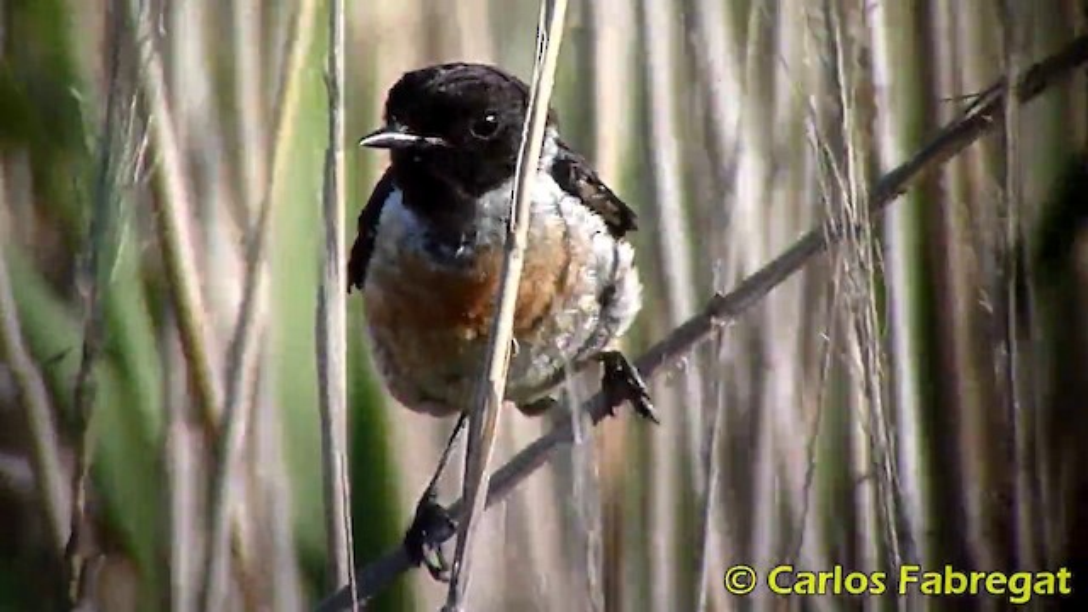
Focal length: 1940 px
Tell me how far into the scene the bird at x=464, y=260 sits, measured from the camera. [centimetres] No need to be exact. 41 cm
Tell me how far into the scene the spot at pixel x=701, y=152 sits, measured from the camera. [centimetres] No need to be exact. 40 cm
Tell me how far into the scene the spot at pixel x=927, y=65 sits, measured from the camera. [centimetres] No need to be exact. 40 cm
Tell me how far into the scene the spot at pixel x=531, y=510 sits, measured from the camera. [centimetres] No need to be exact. 40 cm
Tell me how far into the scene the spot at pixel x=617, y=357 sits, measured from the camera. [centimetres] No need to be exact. 42 cm
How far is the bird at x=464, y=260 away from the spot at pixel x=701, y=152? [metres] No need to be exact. 0.05 m
